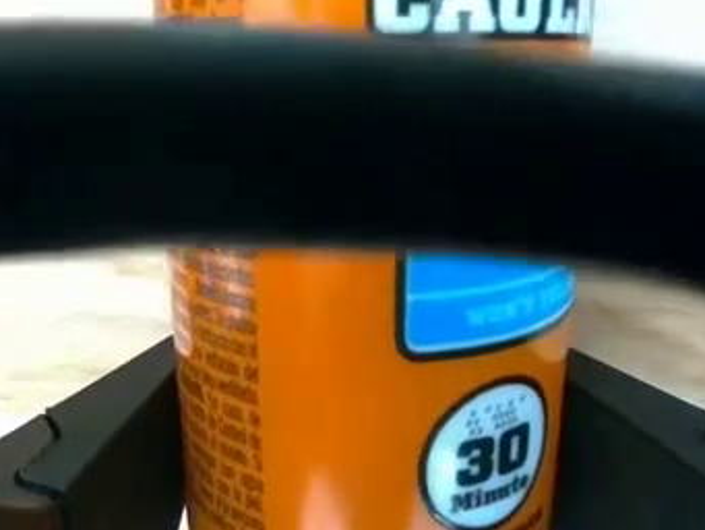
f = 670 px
Is the surface at (366, 442) at less than 5 centimetres from the camera? Answer yes or no.
Answer:
no
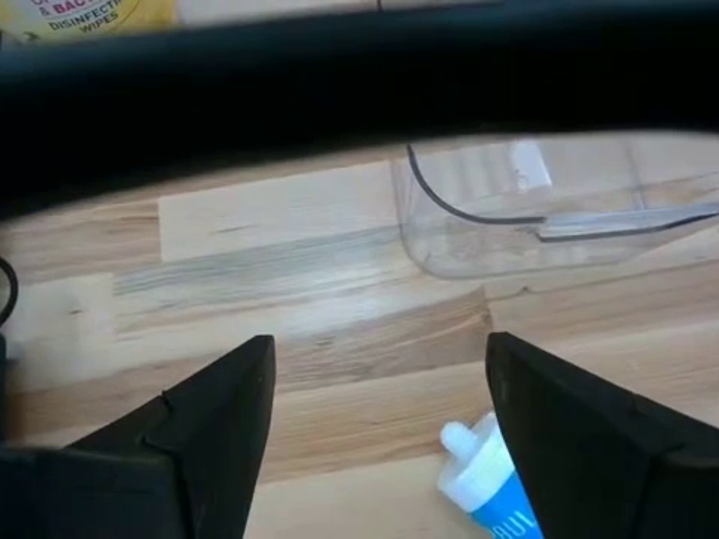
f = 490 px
Is the surface at (152, 234) at less than 20 centimetres from the camera? Answer yes or no.
Answer:
no
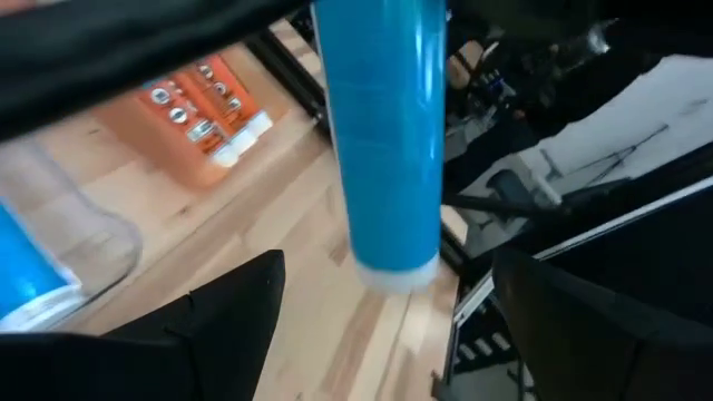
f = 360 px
Is the surface at (172, 125) at less than 30 centimetres from the camera? Answer yes or no.
Answer:
no
